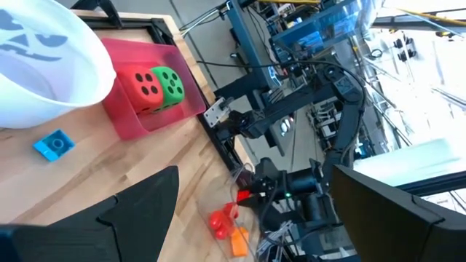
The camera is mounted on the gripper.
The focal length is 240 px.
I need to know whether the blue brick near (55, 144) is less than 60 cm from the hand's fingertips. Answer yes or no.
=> Yes
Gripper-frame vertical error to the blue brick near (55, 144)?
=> Down by 7.1 cm
